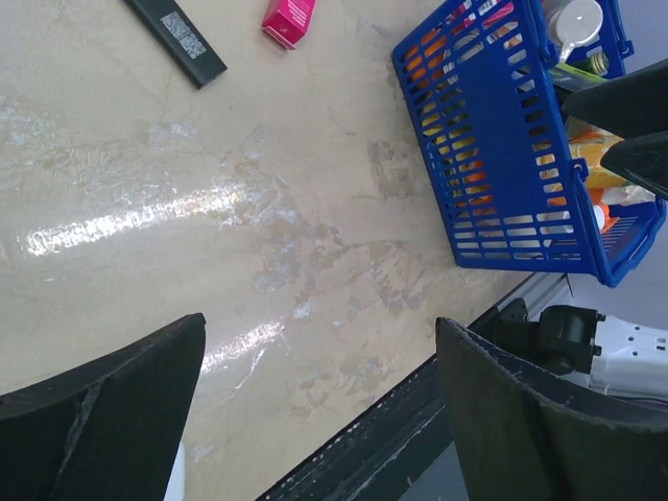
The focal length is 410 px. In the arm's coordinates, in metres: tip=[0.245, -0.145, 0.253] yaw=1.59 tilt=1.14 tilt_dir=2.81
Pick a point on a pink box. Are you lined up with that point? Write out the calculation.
Pink box: at (286, 21)
Where the gripper would land, going straight down: (153, 323)
Error right in the image ≈ 0.096 m
Error up in the image ≈ 0.311 m
Image right, in the arm's axes = (cos(yaw), sin(yaw)) = (cos(1.59), sin(1.59)) = (-0.019, 1.000)
Image up, in the arm's axes = (-sin(yaw), cos(yaw)) = (-1.000, -0.019)
Move = error right × image right + error up × image up = 0.096 × (-0.019, 1.000) + 0.311 × (-1.000, -0.019) = (-0.313, 0.090) m
Goal = tip + move = (0.245, -0.145) + (-0.313, 0.090) = (-0.068, -0.055) m
Distance to move = √((-0.313)² + 0.090²) = 0.326 m
Lined up (within 0.02 m)? 0.326 ≥ 0.02, so no
